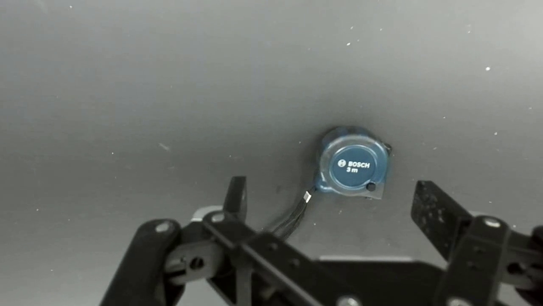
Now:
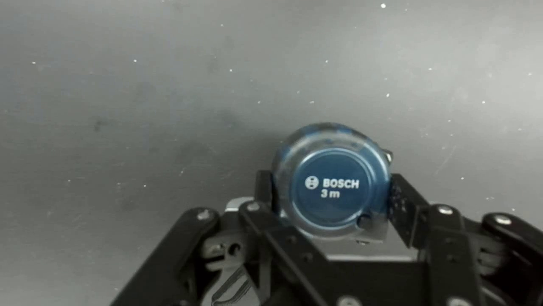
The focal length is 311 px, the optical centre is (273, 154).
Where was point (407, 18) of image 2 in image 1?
[510, 73]
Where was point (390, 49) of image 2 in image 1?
[496, 99]
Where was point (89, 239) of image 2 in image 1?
hidden
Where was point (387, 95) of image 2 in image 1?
[495, 133]
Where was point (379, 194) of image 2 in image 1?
moved
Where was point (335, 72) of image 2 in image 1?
[452, 124]
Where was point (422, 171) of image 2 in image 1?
[527, 184]
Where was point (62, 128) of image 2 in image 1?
[254, 195]
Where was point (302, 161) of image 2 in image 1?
moved
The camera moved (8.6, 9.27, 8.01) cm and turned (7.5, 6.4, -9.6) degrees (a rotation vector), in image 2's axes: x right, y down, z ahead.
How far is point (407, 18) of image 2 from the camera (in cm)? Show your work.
Match in image 1: (510, 73)
Lens distortion: small
With the camera's turn undone = (510, 73) rotated by (-7.5, -6.4, 9.6) degrees = (462, 153)
Parallax in y = 153 - 18 = 135 px
Pixels from centre = 153 - 154 = -1 px
Depth = (focal length * move down - pixels from centre * move ahead) / parallax = (311 * 9.27 - (-1) * 8.01) / 135 = (2882.97 - (-8.01)) / 135 = 2890.98 / 135 = 21.4 cm
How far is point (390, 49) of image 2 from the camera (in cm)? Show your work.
Match in image 1: (496, 99)
Lens distortion: small
With the camera's turn undone = (496, 99) rotated by (-7.5, -6.4, 9.6) degrees = (448, 175)
Parallax in y = 175 - 49 = 126 px
Pixels from centre = 175 - 154 = 21 px
Depth = (focal length * move down - pixels from centre * move ahead) / parallax = (311 * 9.27 - 21 * 8.01) / 126 = (2882.97 - 168.21) / 126 = 2714.76 / 126 = 21.5 cm
